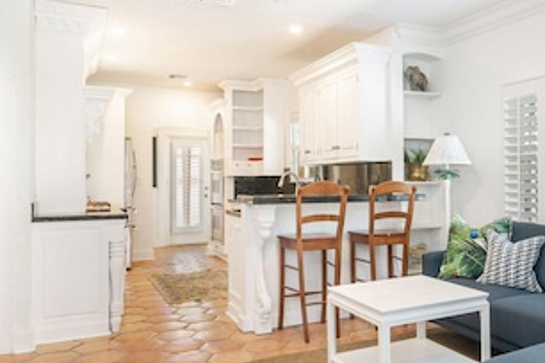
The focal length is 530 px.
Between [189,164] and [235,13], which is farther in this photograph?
[189,164]

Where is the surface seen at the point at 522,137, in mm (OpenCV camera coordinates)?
(2038, -361, 4040)

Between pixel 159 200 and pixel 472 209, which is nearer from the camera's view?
pixel 472 209

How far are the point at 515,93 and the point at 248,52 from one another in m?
3.20

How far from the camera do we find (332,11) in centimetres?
466

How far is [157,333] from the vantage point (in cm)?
455

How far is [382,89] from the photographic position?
16.4 ft

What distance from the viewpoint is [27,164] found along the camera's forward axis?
4318 millimetres

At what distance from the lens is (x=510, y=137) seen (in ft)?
13.7

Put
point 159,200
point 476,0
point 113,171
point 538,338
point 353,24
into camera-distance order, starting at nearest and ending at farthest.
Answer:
point 538,338
point 476,0
point 353,24
point 113,171
point 159,200

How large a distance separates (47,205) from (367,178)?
9.38ft

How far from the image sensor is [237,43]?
591 cm

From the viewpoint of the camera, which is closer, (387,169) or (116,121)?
(387,169)

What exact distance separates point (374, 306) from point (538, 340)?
3.33 ft

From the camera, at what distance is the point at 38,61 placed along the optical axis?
4792 millimetres

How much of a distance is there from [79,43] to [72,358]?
2516 mm

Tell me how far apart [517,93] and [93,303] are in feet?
12.4

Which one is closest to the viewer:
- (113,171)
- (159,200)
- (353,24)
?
(353,24)

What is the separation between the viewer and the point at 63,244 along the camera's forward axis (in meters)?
4.48

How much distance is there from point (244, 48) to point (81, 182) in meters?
2.32

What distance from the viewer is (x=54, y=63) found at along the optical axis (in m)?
4.83

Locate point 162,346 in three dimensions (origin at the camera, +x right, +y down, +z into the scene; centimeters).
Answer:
(-76, 121, 419)

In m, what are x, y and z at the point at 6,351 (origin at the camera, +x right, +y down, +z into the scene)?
(-1.82, 1.21, 4.28)
